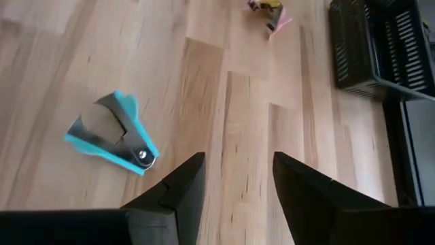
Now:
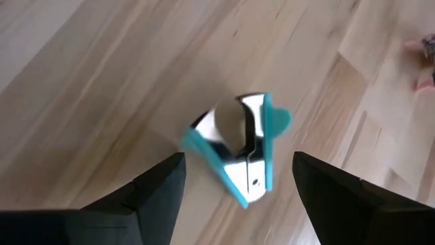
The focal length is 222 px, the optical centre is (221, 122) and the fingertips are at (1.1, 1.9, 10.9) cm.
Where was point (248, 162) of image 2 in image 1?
[127, 143]
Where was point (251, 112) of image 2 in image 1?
[110, 107]
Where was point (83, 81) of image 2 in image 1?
out of view
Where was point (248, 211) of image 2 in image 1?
[147, 176]
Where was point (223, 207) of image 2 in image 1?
[131, 182]
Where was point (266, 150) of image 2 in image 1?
[137, 129]
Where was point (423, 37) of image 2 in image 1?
[248, 0]
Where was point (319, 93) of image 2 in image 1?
[181, 73]
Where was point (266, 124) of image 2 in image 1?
[125, 110]
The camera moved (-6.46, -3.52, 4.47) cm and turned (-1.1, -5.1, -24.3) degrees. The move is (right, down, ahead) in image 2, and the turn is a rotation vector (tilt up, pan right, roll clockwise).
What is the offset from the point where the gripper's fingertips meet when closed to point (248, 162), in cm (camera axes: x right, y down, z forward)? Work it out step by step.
In image 1: (127, 143)
Lens distortion: small
With the camera's turn undone = (127, 143) rotated by (1.1, 5.1, 24.3) degrees = (150, 103)
Shift in x = 150 − 248 = -98 px
Pixels from centre = 150 − 221 = -71 px
Depth = (focal length × move right − pixels from centre × move ahead) ÷ shift = (222 × (-6.46) − (-71) × 4.47) ÷ (-98) = (-1434.12 − (-317.37)) ÷ (-98) = -1116.75 ÷ (-98) = 11.4 cm
Right of the camera = (x − centre x) × depth ÷ focal length = (248 − 221) × 11.4 ÷ 222 = 1.4 cm
Down from the camera = (y − centre y) × depth ÷ focal length = (162 − 122) × 11.4 ÷ 222 = 2.1 cm
From the fingertips = (right, down, depth) − fingertips = (1.4, 2.1, 11.4) − (1.1, 1.9, 10.9) = (0.3, 0.2, 0.5) cm
Would the fingertips close on that exact spot? yes
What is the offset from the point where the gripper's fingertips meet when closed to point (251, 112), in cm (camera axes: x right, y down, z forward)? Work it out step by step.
In image 1: (110, 107)
Lens distortion: small
With the camera's turn undone = (110, 107) rotated by (1.1, 5.1, 24.3) degrees = (149, 65)
Shift in x = 149 − 251 = -102 px
Pixels from centre = 149 − 221 = -72 px
Depth = (focal length × move right − pixels from centre × move ahead) ÷ shift = (222 × (-6.46) − (-72) × 4.47) ÷ (-102) = (-1434.12 − (-321.84)) ÷ (-102) = -1112.28 ÷ (-102) = 10.9 cm
Right of the camera = (x − centre x) × depth ÷ focal length = (251 − 221) × 10.9 ÷ 222 = 1.5 cm
Down from the camera = (y − centre y) × depth ÷ focal length = (112 − 122) × 10.9 ÷ 222 = -0.5 cm
From the fingertips = (right, down, depth) − fingertips = (1.5, -0.5, 10.9) − (1.1, 1.9, 10.9) = (0.4, -2.4, 0.0) cm
Would the fingertips close on that exact spot? no
